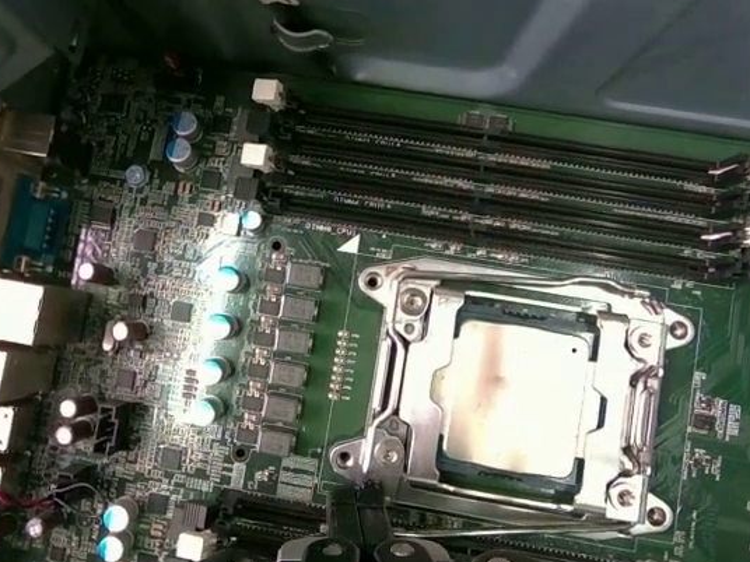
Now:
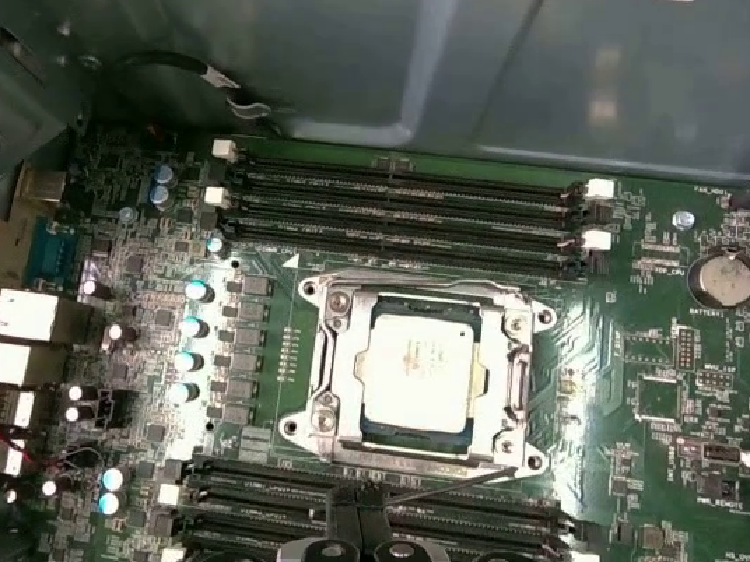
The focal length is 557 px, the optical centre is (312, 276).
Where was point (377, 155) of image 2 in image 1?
[465, 108]
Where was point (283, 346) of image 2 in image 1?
[336, 354]
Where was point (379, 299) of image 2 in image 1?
[466, 300]
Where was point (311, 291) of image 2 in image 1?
[374, 284]
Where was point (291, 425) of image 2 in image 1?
[345, 456]
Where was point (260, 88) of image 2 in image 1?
[322, 8]
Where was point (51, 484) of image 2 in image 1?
[36, 523]
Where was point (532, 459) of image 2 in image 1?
[652, 511]
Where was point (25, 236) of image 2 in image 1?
[1, 201]
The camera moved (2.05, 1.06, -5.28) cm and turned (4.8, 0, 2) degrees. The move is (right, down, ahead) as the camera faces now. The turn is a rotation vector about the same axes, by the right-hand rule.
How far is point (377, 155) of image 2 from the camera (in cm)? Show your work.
In image 1: (465, 108)
Lens distortion: small
Corrected for the turn = (465, 108) rotated by (-4.8, 0, -2) degrees = (457, 153)
Shift in x = 457 − 377 = 80 px
Pixels from centre = 457 − 312 = 145 px
Depth = (focal length × move right − pixels from centre × move ahead) ÷ shift = (557 × 2.05 − 145 × (-5.28)) ÷ 80 = (1141.85 − (-765.6)) ÷ 80 = 1907.45 ÷ 80 = 23.8 cm
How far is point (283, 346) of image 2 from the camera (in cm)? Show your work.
In image 1: (336, 354)
Lens distortion: small
Corrected for the turn = (336, 354) rotated by (-4.8, 0, -2) degrees = (340, 401)
Shift in x = 340 − 283 = 57 px
Pixels from centre = 340 − 312 = 28 px
Depth = (focal length × move right − pixels from centre × move ahead) ÷ shift = (557 × 2.05 − 28 × (-5.28)) ÷ 57 = (1141.85 − (-147.84)) ÷ 57 = 1289.69 ÷ 57 = 22.6 cm
